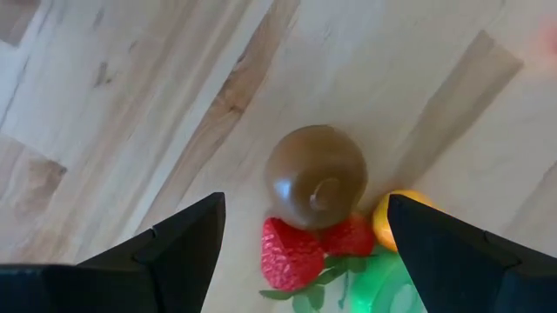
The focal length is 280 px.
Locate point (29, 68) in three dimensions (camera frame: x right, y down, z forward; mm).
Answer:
(-118, -42, 131)

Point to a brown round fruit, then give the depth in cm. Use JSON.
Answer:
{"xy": [315, 176], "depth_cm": 12.1}

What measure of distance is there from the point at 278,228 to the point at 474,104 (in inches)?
4.91

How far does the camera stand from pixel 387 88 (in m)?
0.146

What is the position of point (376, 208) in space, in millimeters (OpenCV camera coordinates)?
(51, 26, 148)

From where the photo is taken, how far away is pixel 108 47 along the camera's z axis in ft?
0.432

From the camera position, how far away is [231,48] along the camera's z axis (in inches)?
5.38

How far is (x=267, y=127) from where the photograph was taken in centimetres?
14.5

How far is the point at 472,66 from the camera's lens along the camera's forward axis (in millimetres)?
148

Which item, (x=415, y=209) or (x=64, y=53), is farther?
(x=64, y=53)

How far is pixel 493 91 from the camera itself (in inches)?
5.95

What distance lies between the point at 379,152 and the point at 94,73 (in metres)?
0.149

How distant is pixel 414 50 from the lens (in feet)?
0.472

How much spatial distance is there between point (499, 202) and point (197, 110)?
178 millimetres

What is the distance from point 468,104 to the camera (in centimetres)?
15.1

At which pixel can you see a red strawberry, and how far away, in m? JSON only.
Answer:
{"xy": [291, 256], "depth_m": 0.130}

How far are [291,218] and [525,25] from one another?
0.518 ft

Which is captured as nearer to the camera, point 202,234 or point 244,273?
point 202,234
